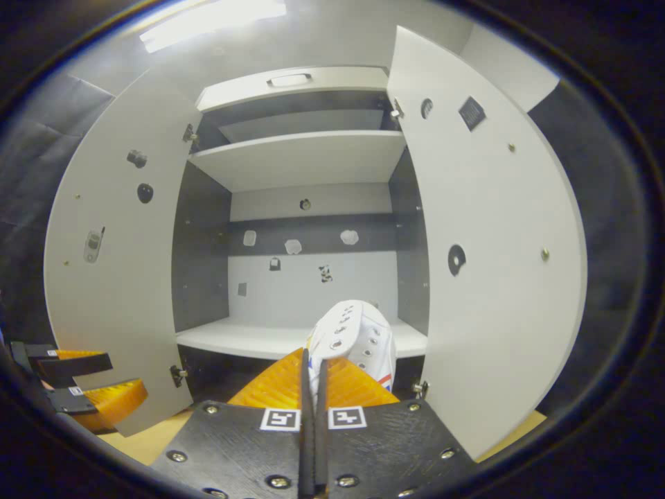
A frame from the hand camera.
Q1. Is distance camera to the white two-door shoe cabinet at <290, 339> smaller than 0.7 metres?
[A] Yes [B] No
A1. [A] Yes

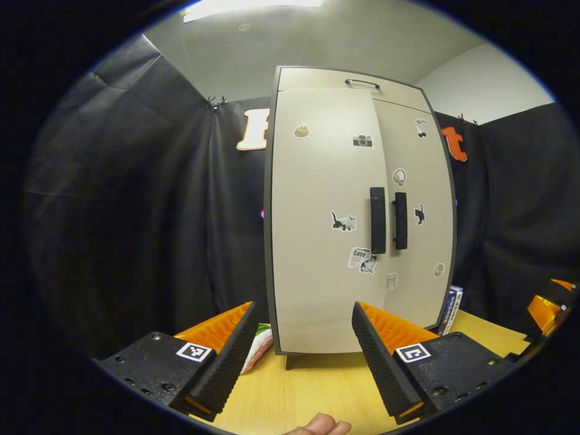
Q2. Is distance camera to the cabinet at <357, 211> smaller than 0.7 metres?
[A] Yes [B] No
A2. [A] Yes

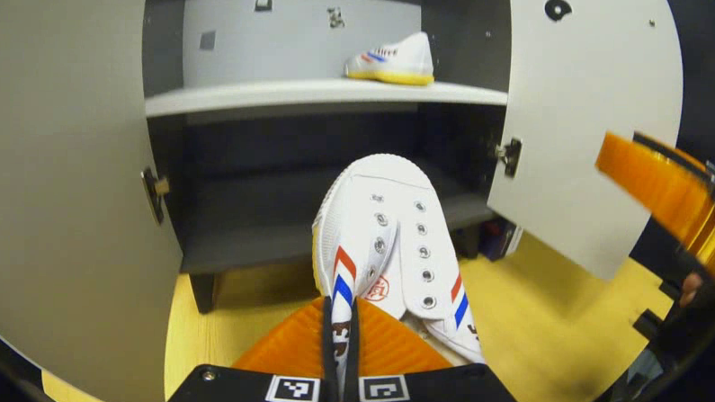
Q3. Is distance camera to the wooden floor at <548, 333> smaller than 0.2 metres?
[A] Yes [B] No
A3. [B] No

